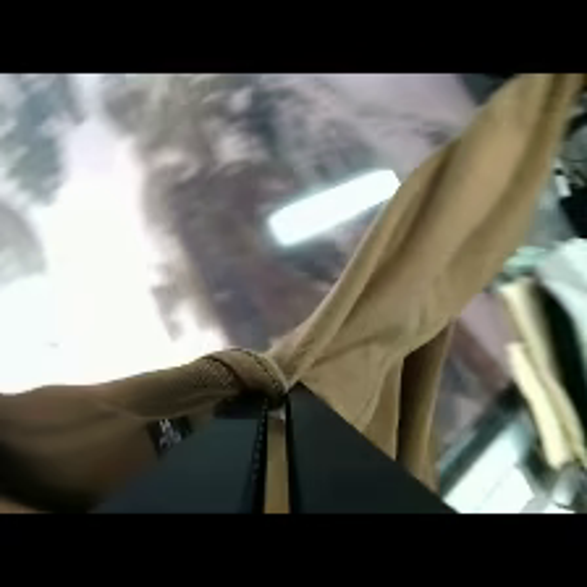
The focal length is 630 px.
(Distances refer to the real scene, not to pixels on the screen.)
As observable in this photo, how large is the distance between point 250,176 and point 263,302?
0.458ft

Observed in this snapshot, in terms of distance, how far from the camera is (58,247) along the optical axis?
20.25 inches

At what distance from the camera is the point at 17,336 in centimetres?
47.4

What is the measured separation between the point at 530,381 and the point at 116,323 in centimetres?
59.0

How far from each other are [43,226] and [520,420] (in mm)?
637

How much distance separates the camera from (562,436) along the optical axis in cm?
85.2

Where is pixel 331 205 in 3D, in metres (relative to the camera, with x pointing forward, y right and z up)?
(0.730, 0.066, 0.113)

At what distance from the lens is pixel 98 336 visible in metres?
0.513

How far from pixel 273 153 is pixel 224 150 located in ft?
0.223

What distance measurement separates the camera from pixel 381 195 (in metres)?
0.789

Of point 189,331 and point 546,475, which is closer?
point 189,331

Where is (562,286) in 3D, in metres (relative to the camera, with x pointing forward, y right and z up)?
(0.816, 0.373, 0.021)

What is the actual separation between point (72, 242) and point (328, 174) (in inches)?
13.23

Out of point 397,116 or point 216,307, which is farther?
point 397,116

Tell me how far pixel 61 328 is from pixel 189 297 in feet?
0.411

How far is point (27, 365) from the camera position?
0.471 m

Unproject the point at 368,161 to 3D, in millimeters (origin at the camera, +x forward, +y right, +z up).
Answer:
(794, 118, 180)

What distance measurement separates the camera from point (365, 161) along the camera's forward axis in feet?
2.593

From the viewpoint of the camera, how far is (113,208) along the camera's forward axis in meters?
0.556

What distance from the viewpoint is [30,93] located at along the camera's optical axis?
54.2cm
